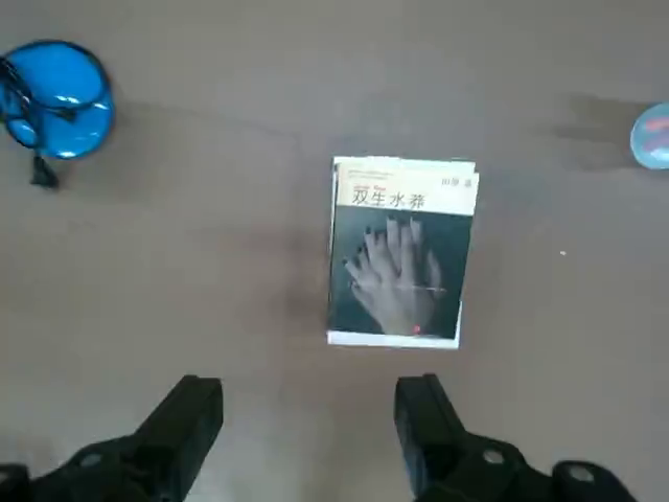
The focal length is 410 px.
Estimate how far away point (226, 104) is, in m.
0.51
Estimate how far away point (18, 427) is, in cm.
60.4
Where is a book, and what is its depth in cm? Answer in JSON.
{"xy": [402, 211], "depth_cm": 48.5}
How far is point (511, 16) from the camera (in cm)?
49.3
